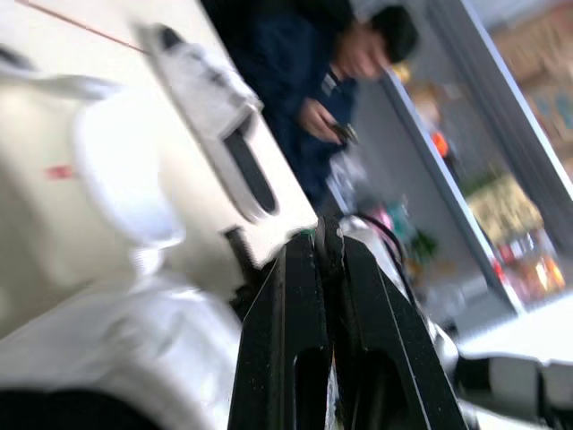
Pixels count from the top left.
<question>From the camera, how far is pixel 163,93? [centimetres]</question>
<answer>around 38.6 cm</answer>
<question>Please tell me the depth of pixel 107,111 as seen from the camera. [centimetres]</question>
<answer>around 16.0 cm</answer>
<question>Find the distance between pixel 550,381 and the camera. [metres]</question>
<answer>around 0.333 m</answer>
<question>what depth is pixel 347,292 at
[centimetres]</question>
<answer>around 7.1 cm</answer>
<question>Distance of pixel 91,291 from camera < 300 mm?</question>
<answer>yes</answer>
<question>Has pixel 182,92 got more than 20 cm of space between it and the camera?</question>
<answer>yes</answer>
